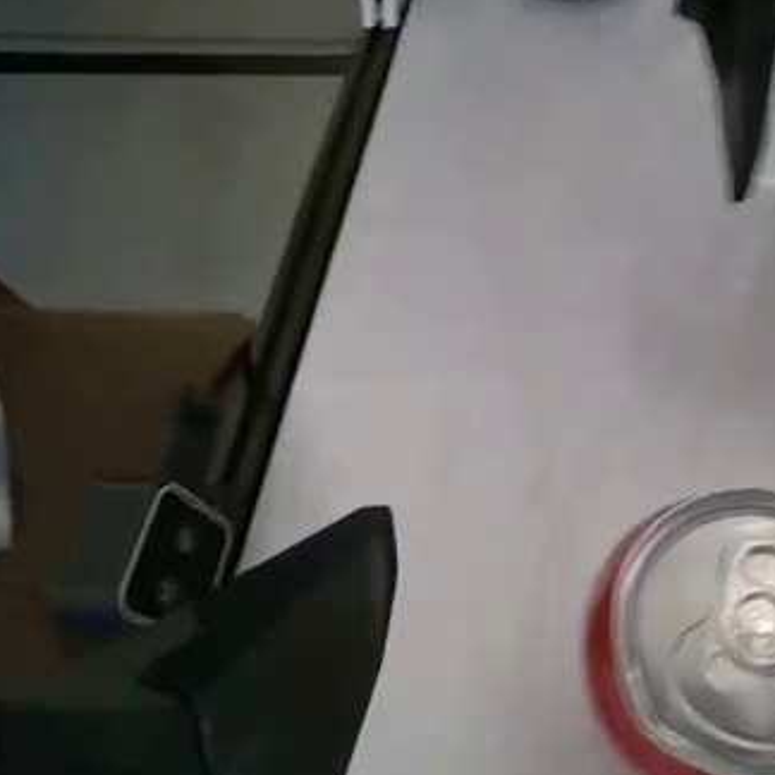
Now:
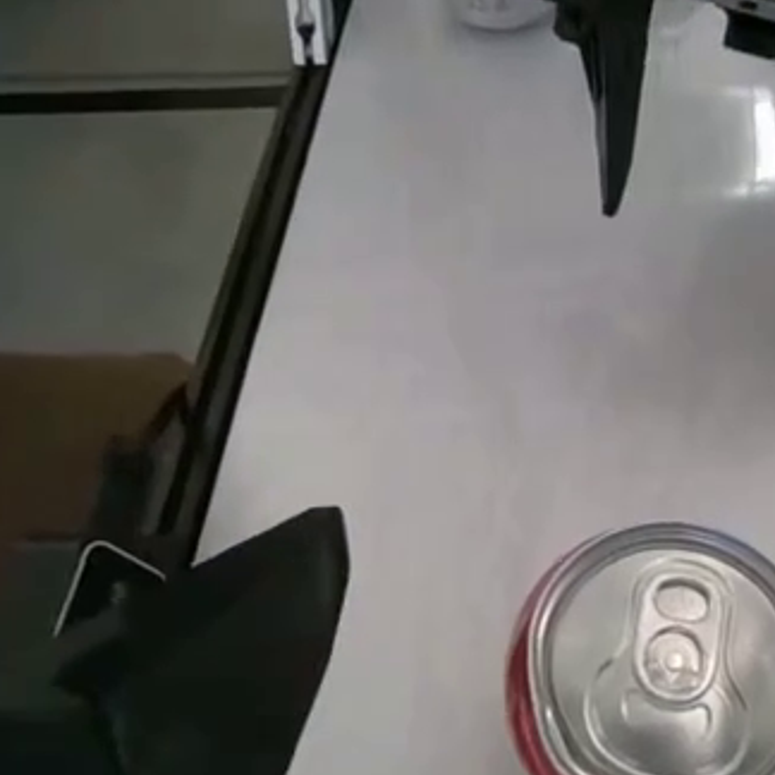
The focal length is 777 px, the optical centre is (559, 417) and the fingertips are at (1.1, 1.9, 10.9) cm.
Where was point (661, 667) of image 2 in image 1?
[748, 632]
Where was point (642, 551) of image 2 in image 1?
[729, 516]
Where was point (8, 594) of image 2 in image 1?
[85, 532]
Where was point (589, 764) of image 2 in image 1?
[674, 724]
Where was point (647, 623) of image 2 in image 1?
[734, 588]
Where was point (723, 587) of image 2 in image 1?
out of view
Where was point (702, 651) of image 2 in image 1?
out of view
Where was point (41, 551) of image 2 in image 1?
[118, 491]
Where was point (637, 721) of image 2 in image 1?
[723, 684]
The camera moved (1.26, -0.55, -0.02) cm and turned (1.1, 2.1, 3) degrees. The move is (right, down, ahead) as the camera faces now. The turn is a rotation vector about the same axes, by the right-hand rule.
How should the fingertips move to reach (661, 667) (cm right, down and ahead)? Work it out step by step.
Same point in image 1: (748, 632)
Lens distortion: small
Corrected for the turn = (748, 632) rotated by (-1.1, -2.1, -3) degrees = (730, 637)
Disparity in x = 730 − 661 = 69 px
Pixels from centre = 730 − 559 = 171 px
Depth = (focal length × move right − pixels from centre × move ahead) / disparity = (777 × 1.26 − 171 × (-0.02)) / 69 = (979.02 − (-3.42)) / 69 = 982.44 / 69 = 14.2 cm
Right of the camera = (x − centre x) × depth / focal length = (661 − 559) × 14.2 / 777 = 1.9 cm
Down from the camera = (y − centre y) × depth / focal length = (667 − 417) × 14.2 / 777 = 4.6 cm
Offset = (right, down, depth) − fingertips = (1.9, 4.6, 14.2) − (1.1, 1.9, 10.9) = (0.8, 2.7, 3.3) cm
Is that point where the fingertips would close? no
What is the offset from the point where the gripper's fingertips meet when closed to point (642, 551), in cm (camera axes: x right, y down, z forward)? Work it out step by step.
Same point in image 1: (729, 516)
Lens distortion: small
Corrected for the turn = (729, 516) rotated by (-1.1, -2.1, -3) degrees = (705, 522)
Disparity in x = 705 − 642 = 63 px
Pixels from centre = 705 − 559 = 146 px
Depth = (focal length × move right − pixels from centre × move ahead) / disparity = (777 × 1.26 − 146 × (-0.02)) / 63 = (979.02 − (-2.92)) / 63 = 981.94 / 63 = 15.6 cm
Right of the camera = (x − centre x) × depth / focal length = (642 − 559) × 15.6 / 777 = 1.7 cm
Down from the camera = (y − centre y) × depth / focal length = (551 − 417) × 15.6 / 777 = 2.7 cm
Offset = (right, down, depth) − fingertips = (1.7, 2.7, 15.6) − (1.1, 1.9, 10.9) = (0.6, 0.8, 4.7) cm
Is that point where the fingertips would close? no
